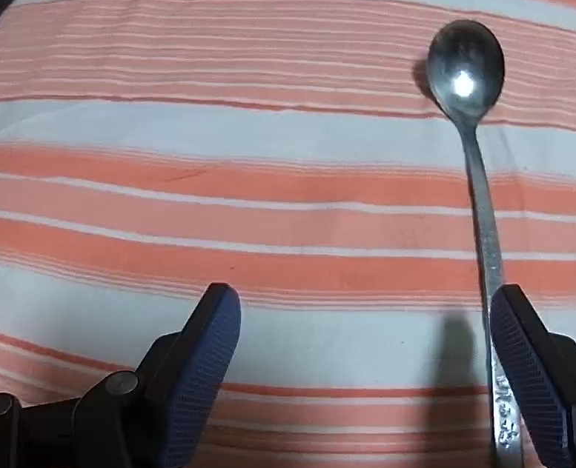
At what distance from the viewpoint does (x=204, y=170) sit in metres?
0.164

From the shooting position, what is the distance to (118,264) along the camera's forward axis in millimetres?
148

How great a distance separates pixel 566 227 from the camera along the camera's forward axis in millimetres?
148

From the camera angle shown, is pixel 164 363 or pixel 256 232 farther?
pixel 256 232

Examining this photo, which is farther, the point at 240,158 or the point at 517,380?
the point at 240,158

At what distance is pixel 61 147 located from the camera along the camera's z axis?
0.172m

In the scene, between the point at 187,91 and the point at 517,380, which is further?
the point at 187,91

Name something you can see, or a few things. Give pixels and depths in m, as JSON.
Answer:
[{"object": "striped table", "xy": [219, 40], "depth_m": 0.200}]

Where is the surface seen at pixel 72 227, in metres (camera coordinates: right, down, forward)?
(-0.079, 0.000, 0.155)

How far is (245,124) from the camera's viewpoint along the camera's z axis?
174 millimetres

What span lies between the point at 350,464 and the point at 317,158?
4.15 inches

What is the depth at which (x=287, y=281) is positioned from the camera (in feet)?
0.472

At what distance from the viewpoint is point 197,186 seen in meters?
0.162

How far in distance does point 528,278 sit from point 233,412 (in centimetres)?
10.4

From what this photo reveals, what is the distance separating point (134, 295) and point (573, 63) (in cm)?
22.9

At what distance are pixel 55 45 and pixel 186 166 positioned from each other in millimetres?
120

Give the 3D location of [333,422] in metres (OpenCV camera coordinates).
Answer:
(0.011, 0.054, 0.123)

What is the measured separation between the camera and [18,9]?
0.750 feet
